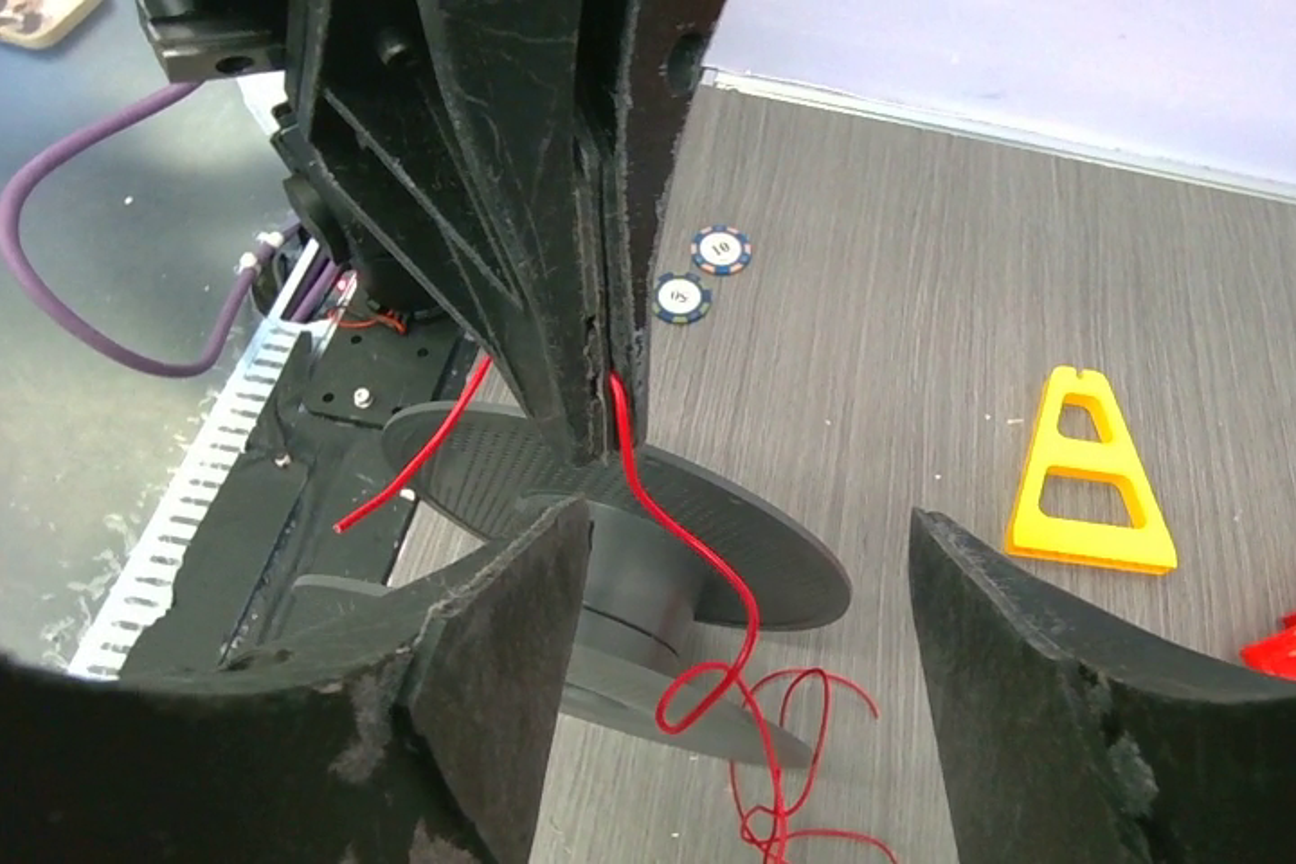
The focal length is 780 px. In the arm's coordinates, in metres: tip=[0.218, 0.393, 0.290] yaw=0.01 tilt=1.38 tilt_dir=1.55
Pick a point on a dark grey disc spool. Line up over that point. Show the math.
Dark grey disc spool: at (494, 476)
Going straight down, the gripper lands at: (683, 724)
Error right in the picture ~ -0.081 m
Error up in the picture ~ 0.070 m
Picture right, in the arm's axes = (cos(yaw), sin(yaw)) = (cos(0.01), sin(0.01)) = (1.000, 0.010)
Picture up, in the arm's axes = (-sin(yaw), cos(yaw)) = (-0.010, 1.000)
Move = error right * picture right + error up * picture up = -0.081 * (1.000, 0.010) + 0.070 * (-0.010, 1.000) = (-0.082, 0.069) m
New position = tip + move = (0.218, 0.393) + (-0.082, 0.069) = (0.136, 0.462) m
Length of the move = sqrt((-0.082)**2 + 0.069**2) = 0.107 m
Lined up to begin with (within 0.02 m)? 0.107 >= 0.02, so no
